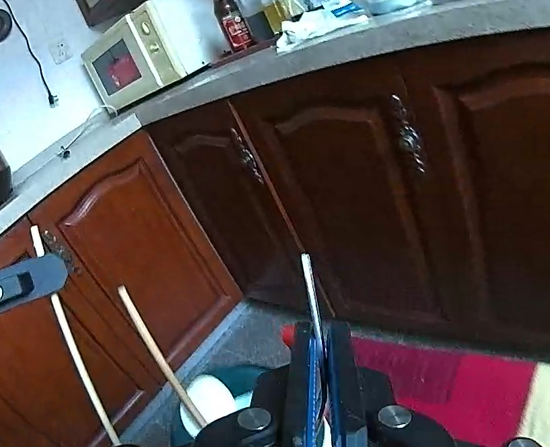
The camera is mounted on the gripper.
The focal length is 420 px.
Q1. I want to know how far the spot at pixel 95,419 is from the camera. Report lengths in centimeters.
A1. Its depth is about 104.8 centimeters.

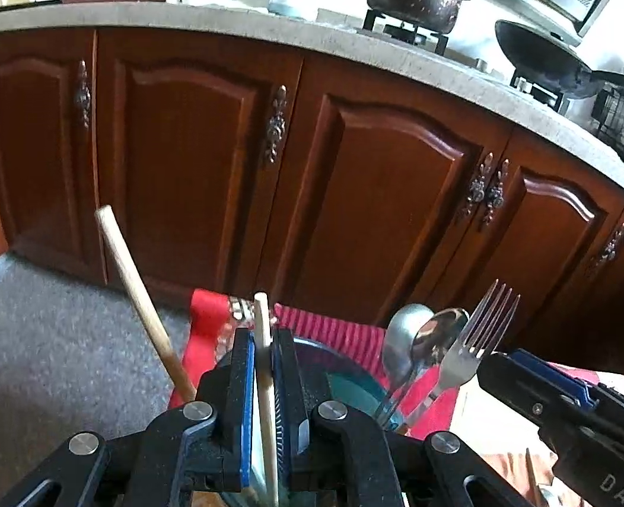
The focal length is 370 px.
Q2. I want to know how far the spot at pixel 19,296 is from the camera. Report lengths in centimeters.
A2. Its depth is about 83.1 centimeters.

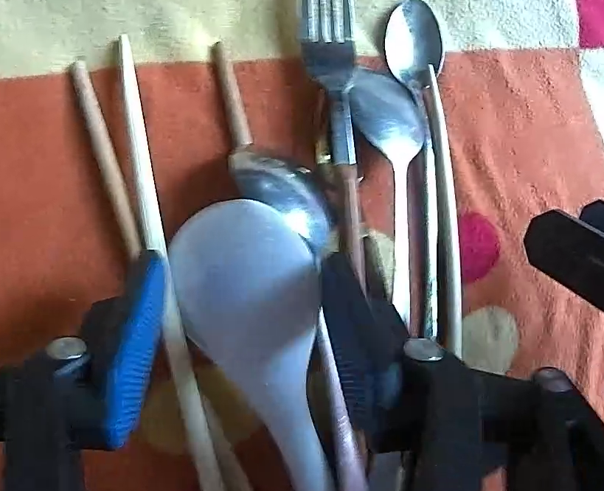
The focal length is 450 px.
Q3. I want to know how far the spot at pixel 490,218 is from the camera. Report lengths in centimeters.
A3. Its depth is about 18.4 centimeters.

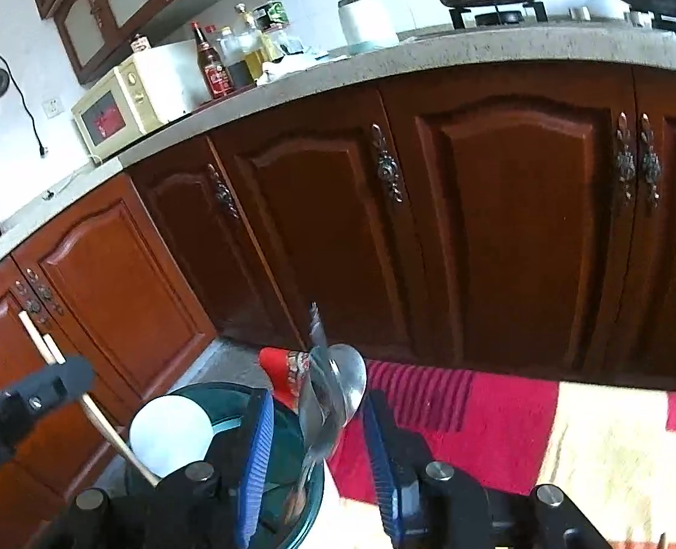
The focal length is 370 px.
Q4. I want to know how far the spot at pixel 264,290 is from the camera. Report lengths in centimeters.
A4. Its depth is about 98.9 centimeters.

